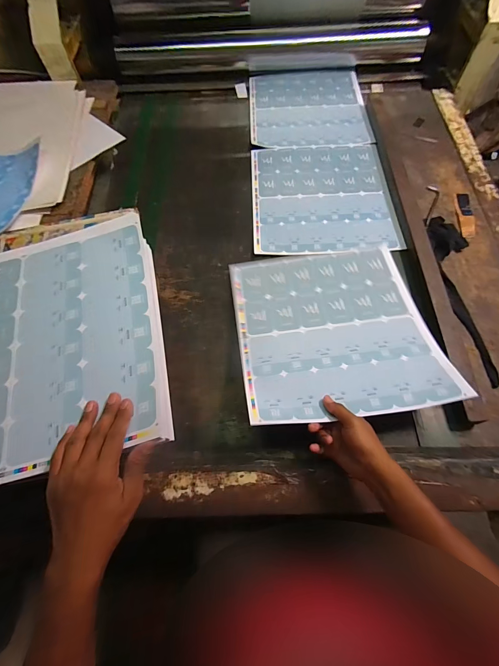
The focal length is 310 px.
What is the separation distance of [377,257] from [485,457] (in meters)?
0.442

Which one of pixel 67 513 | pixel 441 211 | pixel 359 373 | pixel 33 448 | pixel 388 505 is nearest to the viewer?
pixel 67 513

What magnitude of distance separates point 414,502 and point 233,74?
135.8 cm

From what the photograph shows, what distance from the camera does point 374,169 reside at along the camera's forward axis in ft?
2.852

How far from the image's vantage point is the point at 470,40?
0.946 meters

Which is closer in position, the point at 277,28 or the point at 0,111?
the point at 0,111

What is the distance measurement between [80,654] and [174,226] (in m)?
0.789

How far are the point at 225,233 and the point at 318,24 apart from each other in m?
0.841

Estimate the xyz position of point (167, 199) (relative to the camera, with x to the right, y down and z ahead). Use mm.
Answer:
(-221, -361, 865)

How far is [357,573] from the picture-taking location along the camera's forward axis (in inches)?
19.46

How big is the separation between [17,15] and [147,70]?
400mm

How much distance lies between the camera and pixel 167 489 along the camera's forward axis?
0.524 meters

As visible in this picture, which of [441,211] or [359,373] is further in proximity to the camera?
[441,211]

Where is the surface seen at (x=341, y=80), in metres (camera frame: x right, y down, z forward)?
(0.312, -0.843, 1.064)

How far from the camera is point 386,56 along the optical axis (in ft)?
3.434

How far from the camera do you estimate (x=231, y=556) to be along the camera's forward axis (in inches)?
20.81

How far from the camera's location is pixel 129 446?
14.00 inches

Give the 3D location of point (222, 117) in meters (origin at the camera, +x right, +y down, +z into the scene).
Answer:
(-0.084, -0.680, 1.012)

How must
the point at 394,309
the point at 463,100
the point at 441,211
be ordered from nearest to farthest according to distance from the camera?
the point at 394,309 < the point at 441,211 < the point at 463,100

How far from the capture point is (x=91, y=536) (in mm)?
305

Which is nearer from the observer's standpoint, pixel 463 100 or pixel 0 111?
pixel 0 111

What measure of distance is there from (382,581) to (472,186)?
945 mm

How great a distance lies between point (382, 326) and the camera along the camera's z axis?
0.606 metres
